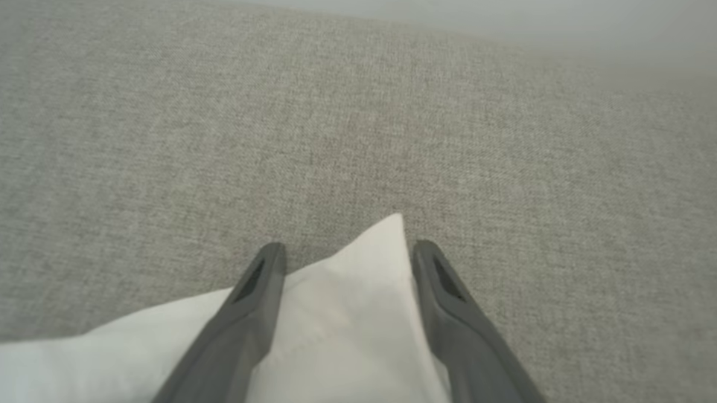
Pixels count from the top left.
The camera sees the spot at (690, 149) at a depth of 0.115 metres.
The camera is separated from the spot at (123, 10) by 0.149 metres.
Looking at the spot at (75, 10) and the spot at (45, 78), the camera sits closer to the spot at (45, 78).
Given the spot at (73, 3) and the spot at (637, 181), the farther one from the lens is the spot at (73, 3).
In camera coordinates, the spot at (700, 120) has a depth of 0.121 metres.
